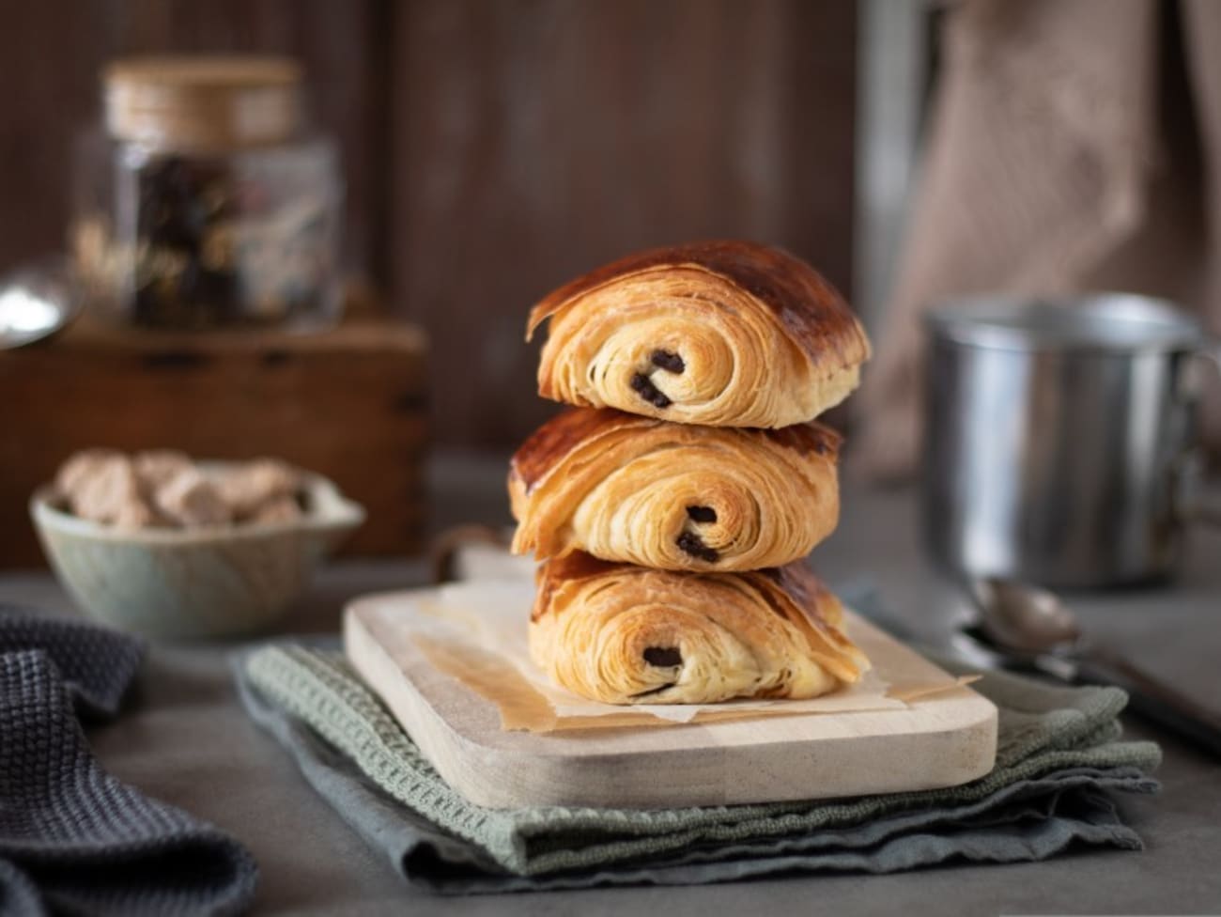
Give the 3D distance separating the wooden jar lid at (203, 101) and the ceramic bowl at (193, 567). Use mm.
Answer:
233
Could you tell me the width of the glass jar? Use mm.
Answer:
117
Given the glass jar and the parchment paper, return the one closer to the camera.
Answer:
parchment paper
